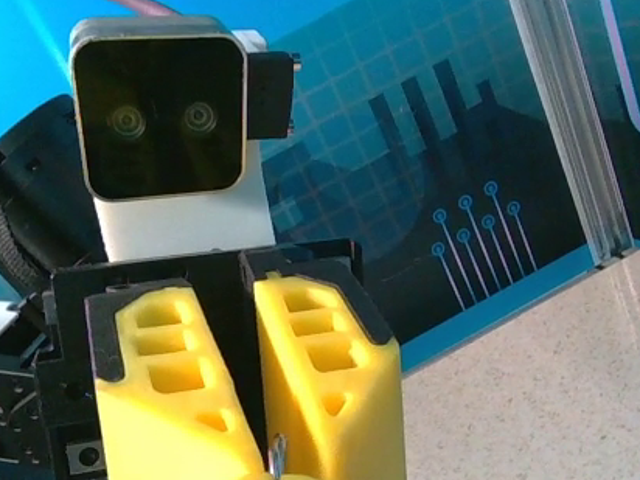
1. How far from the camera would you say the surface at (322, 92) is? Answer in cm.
71.3
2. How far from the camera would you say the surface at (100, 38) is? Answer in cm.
14.3
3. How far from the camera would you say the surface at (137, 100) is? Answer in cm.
15.3
